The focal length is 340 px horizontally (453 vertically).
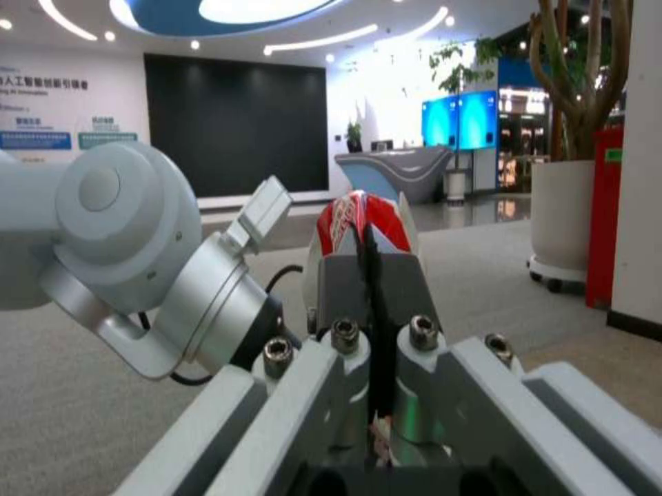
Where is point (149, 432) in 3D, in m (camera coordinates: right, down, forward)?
(-0.465, 0.357, 0.852)

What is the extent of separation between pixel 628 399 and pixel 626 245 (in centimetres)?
53.7

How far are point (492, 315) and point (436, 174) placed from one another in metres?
5.219

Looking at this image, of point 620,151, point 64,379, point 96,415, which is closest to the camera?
point 96,415

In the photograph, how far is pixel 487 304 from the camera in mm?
1663

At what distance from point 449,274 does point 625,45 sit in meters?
1.194

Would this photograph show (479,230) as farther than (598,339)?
Yes

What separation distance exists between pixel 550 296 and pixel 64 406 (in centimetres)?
203.6

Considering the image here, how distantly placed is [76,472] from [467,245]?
2793mm

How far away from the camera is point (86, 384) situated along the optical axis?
3.559ft

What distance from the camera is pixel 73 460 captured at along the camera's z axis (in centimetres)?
78.9

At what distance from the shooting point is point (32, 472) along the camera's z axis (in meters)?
0.769

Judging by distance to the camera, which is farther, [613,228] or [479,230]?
[479,230]

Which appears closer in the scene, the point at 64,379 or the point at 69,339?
the point at 64,379

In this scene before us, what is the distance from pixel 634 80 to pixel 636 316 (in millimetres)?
641

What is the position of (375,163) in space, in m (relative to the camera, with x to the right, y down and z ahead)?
(0.840, -1.180, 6.362)

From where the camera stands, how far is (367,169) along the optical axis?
21.527 ft

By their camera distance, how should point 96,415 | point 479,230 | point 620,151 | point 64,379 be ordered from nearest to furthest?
point 96,415
point 64,379
point 620,151
point 479,230

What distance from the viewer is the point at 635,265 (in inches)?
48.13

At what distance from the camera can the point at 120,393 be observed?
3.385ft

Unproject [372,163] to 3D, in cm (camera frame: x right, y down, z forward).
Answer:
(77.9, -118.8, 640.1)

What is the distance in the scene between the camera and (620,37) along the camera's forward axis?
131.9cm

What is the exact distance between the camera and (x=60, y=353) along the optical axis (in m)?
1.300
